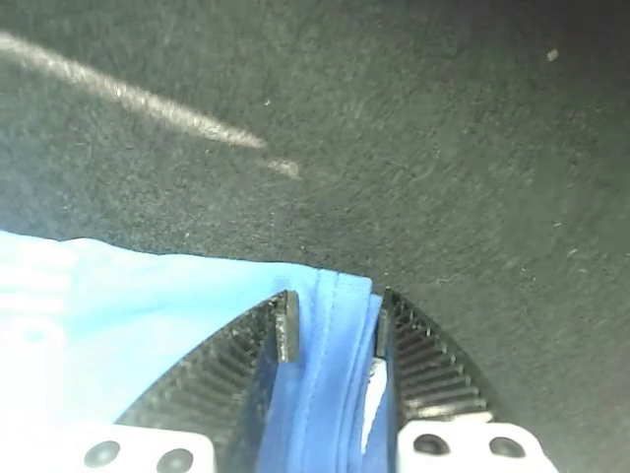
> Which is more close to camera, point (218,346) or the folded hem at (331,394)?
point (218,346)
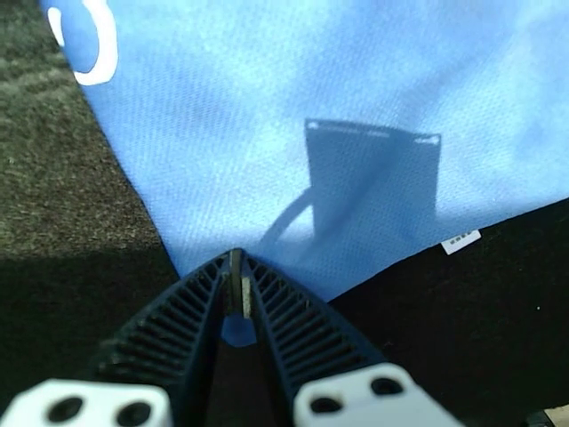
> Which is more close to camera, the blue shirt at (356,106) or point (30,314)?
blue shirt at (356,106)
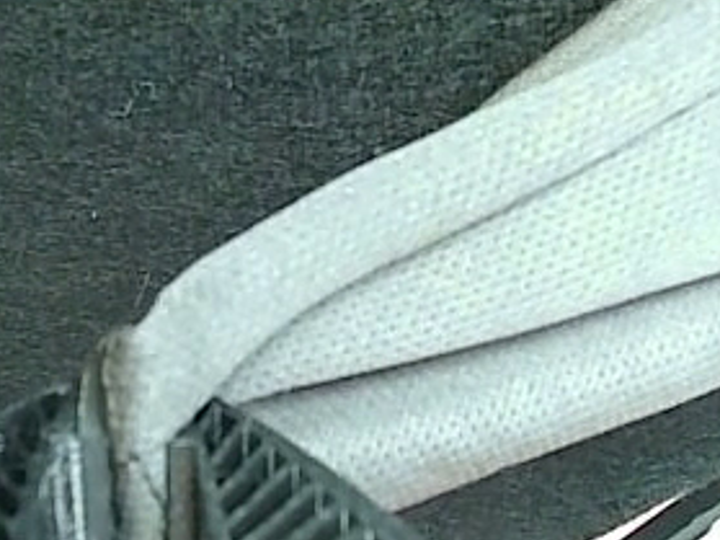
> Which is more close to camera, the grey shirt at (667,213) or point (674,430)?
grey shirt at (667,213)
